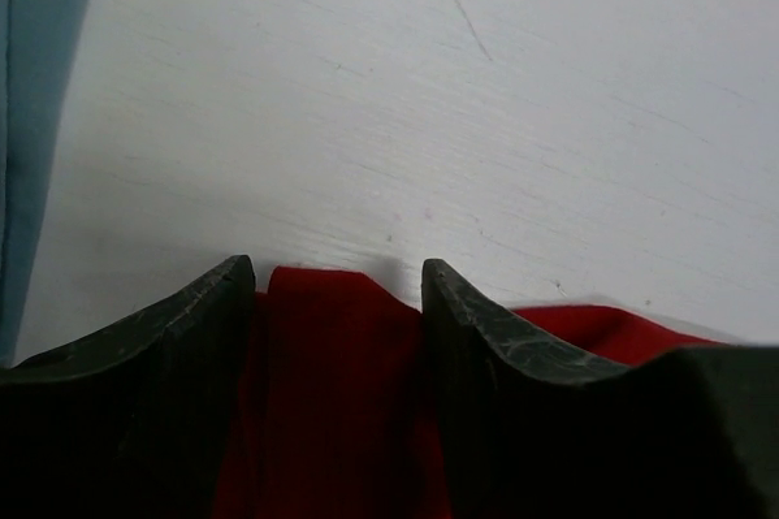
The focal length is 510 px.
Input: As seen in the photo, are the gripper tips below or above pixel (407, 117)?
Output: below
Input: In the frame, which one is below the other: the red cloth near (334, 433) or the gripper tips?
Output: the red cloth near (334, 433)
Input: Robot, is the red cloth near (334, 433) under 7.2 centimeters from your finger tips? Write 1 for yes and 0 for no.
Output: 1
